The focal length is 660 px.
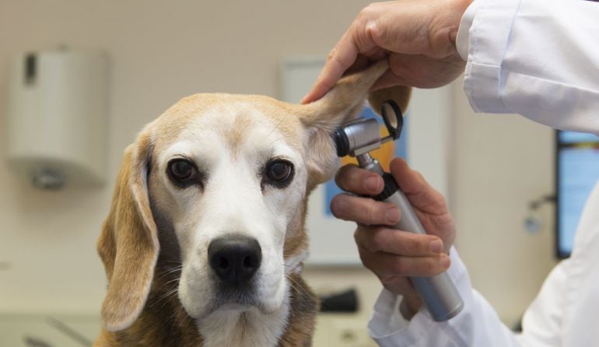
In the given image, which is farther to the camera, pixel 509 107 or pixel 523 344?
pixel 523 344

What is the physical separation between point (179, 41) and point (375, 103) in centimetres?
178

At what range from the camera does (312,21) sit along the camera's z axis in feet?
8.75

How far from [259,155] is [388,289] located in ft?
1.30

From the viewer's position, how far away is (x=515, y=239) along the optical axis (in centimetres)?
254

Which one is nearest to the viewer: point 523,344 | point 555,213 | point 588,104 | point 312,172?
point 588,104

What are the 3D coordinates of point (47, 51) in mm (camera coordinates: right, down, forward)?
(-1055, -510, 2760)

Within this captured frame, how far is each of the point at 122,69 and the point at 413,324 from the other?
2.03m

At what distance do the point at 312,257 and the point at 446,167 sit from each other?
64 centimetres

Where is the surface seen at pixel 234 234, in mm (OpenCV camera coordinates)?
(-78, 74, 794)

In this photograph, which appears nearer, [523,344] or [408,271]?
[408,271]

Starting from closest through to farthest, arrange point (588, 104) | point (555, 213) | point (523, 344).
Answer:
point (588, 104) → point (523, 344) → point (555, 213)

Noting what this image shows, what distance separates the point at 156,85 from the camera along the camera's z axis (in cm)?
274

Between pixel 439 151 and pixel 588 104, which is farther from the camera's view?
pixel 439 151

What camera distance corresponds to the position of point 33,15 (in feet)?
9.35

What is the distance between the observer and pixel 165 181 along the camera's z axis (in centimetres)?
91

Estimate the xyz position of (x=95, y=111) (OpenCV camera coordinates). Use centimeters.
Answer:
(-83, -25, 267)

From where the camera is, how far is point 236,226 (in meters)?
0.81

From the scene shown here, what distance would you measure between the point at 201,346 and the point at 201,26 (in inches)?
79.8

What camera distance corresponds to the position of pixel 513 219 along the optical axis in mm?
2533

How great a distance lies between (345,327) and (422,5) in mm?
1677

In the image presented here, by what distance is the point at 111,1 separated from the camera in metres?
2.81

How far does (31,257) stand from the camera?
2.80 m
